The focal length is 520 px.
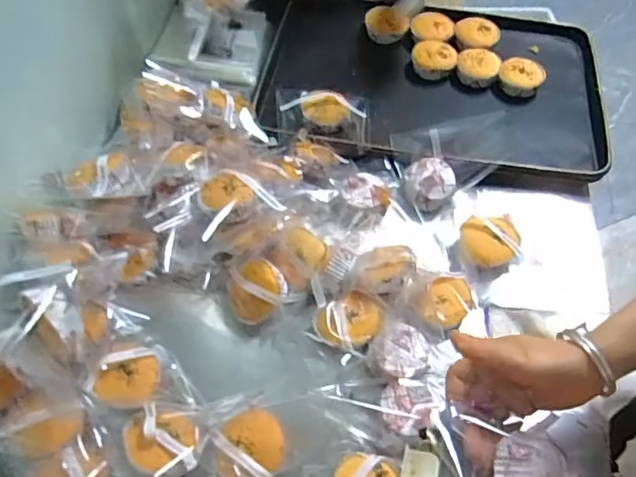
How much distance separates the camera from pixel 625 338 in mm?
407

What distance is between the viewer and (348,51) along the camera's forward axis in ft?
3.40

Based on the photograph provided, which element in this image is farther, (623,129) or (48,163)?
(623,129)

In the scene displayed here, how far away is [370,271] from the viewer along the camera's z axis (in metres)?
0.68

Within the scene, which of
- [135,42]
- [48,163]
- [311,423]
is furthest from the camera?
[48,163]

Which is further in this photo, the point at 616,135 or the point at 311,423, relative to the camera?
the point at 616,135

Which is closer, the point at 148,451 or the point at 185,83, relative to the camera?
the point at 148,451

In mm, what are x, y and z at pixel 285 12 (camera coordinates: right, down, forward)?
(-61, -433, 1019)

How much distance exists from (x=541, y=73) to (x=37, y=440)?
923 millimetres

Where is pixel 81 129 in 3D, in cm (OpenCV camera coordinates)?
(-52.0, -23.9, 118.7)

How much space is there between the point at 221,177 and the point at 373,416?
365 millimetres

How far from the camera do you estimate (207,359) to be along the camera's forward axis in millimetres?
694

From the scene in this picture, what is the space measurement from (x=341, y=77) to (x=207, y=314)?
0.57 m

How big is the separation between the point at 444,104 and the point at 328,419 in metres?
0.59

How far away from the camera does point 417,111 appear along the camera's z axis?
3.030 feet

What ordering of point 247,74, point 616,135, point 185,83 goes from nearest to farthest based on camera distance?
point 185,83, point 247,74, point 616,135

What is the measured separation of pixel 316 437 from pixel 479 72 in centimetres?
67.8

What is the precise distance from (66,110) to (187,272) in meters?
0.65

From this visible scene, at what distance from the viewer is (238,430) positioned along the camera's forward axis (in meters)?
0.59

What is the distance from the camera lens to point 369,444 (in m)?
0.61

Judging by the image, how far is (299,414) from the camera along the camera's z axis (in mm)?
642

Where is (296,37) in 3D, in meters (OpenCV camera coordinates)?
(-0.040, -0.385, 1.019)

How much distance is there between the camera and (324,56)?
3.365 ft
